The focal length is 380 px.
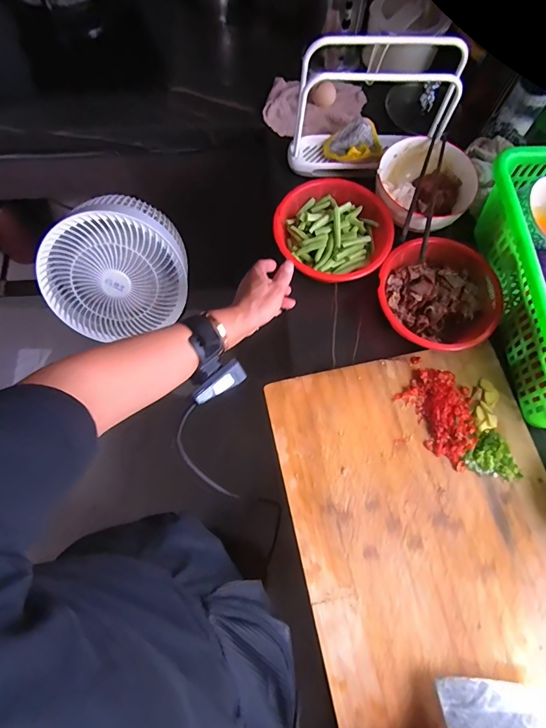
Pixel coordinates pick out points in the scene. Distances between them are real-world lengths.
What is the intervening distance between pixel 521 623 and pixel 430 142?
68.1cm

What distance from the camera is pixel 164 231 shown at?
65.5 centimetres

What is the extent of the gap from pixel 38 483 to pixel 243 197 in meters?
0.70

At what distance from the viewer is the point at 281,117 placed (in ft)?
2.31

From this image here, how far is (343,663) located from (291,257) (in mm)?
527

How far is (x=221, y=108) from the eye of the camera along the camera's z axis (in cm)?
68.8

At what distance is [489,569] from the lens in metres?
0.48

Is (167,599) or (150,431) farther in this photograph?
(150,431)

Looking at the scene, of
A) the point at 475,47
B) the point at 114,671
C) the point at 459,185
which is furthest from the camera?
the point at 475,47

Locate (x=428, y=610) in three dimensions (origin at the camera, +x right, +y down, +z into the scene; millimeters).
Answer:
(186, 296, 461)

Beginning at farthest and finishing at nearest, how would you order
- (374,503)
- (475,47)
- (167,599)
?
1. (475,47)
2. (374,503)
3. (167,599)

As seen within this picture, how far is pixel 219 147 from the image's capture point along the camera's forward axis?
722 millimetres

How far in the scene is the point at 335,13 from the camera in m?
0.68

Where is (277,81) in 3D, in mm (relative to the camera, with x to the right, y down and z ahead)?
(9, -517, 704)

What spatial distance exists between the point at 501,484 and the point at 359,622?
0.834ft

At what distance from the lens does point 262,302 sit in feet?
1.56

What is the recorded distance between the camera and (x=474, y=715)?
0.40 meters

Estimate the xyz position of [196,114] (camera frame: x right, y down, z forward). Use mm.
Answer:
(-140, -457, 704)

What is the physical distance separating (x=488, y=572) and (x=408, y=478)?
0.470ft

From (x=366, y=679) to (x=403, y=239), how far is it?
1.814ft

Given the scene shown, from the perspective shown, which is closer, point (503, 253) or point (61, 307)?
point (503, 253)

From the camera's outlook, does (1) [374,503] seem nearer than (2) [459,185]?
Yes

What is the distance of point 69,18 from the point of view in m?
0.71
